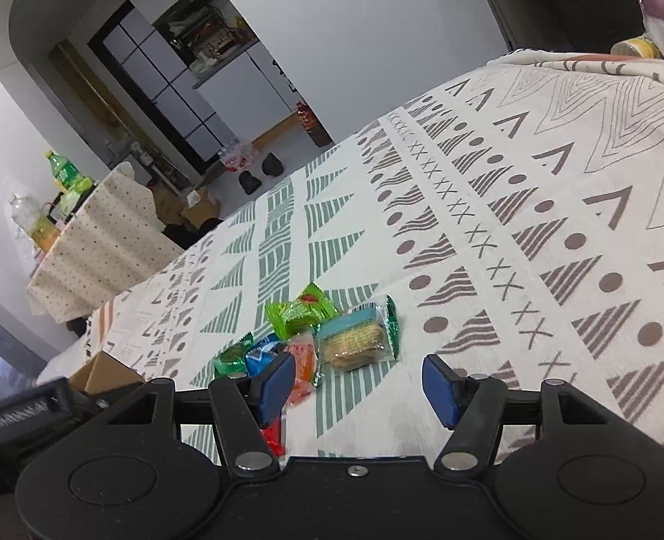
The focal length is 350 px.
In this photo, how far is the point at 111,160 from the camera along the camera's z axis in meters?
2.50

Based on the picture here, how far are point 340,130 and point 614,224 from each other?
55.89 inches

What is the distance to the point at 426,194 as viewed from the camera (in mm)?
347

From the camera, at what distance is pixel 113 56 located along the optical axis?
7.799 feet

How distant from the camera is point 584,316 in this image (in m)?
0.17

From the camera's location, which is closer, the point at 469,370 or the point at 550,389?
the point at 550,389

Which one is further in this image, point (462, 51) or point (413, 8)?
point (462, 51)

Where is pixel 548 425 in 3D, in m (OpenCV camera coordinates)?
(0.047, 0.034, 0.061)

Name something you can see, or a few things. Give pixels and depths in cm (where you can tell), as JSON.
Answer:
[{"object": "biscuit pack", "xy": [355, 340], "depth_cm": 25.6}, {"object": "orange pack", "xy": [303, 365]}]

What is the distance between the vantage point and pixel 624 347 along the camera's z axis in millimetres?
141

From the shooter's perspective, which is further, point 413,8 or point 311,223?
point 413,8

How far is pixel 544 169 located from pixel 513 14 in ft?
1.23

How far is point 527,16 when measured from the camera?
1.285ft

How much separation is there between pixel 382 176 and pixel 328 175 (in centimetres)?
12.5

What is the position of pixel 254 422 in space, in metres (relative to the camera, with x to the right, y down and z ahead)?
(-0.017, 0.033, 0.071)

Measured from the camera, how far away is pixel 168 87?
2698mm

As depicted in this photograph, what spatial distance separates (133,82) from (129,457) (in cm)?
365.3

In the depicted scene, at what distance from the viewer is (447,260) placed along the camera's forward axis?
0.28 metres
